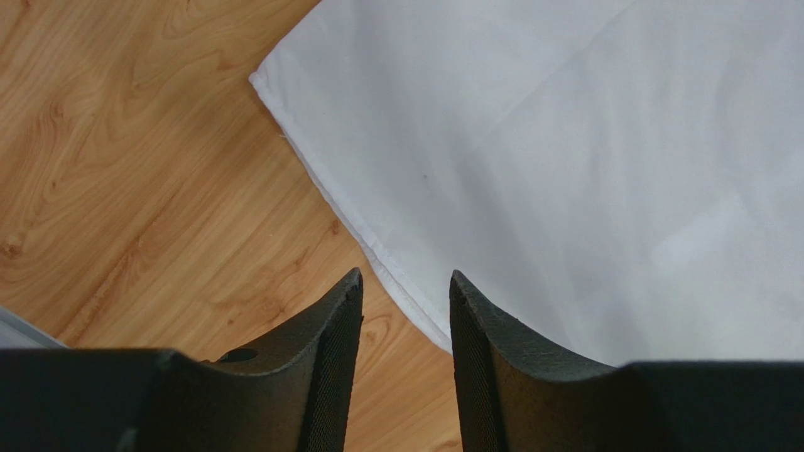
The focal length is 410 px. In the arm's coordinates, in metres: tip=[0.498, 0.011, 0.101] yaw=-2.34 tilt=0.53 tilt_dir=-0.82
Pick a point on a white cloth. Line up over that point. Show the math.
White cloth: at (548, 143)
Where the gripper would land: (402, 211)
Offset right in the picture ~ 0.079 m
Offset up in the picture ~ 0.039 m
Picture right, in the arm's axes = (cos(yaw), sin(yaw)) = (cos(-2.34), sin(-2.34)) = (-0.696, -0.718)
Picture up, in the arm's axes = (-sin(yaw), cos(yaw)) = (0.718, -0.696)
Move = offset right * picture right + offset up * picture up = 0.079 * (-0.696, -0.718) + 0.039 * (0.718, -0.696) = (-0.027, -0.084) m
Target = tip + move = (0.498, 0.011) + (-0.027, -0.084) = (0.471, -0.073) m
Length of the move = sqrt((-0.027)**2 + (-0.084)**2) = 0.088 m
Already lined up (within 0.02 m)? 0.088 >= 0.02, so no
